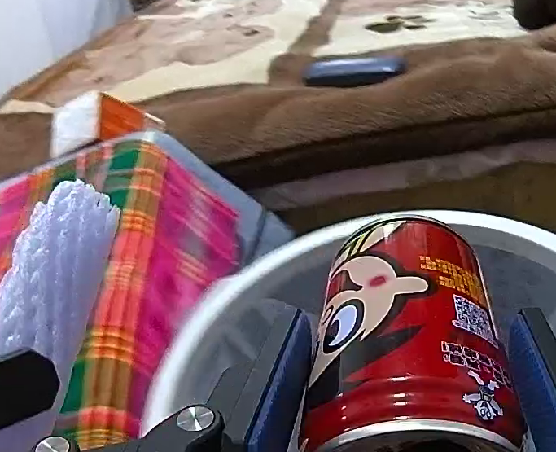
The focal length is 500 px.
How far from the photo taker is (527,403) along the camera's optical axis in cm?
8.8

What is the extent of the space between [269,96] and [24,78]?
160.2cm

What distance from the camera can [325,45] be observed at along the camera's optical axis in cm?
83.0

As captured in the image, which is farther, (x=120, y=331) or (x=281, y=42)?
(x=281, y=42)

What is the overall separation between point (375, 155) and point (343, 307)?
455 millimetres

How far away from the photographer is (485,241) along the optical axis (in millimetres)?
264

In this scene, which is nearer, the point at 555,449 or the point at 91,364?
the point at 555,449

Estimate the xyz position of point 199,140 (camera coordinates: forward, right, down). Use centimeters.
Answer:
(62.2, -10.0, -10.4)

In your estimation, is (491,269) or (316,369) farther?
(491,269)

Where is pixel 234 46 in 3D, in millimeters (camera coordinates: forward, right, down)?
(951, -96, -349)

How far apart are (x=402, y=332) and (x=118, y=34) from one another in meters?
1.396

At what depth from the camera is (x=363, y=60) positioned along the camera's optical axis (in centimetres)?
69.5

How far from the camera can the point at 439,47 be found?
2.265 feet

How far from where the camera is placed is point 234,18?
1.163 meters

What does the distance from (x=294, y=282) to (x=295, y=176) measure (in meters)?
0.310

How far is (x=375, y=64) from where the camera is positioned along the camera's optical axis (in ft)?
2.187

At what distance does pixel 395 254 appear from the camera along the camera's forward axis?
127 millimetres
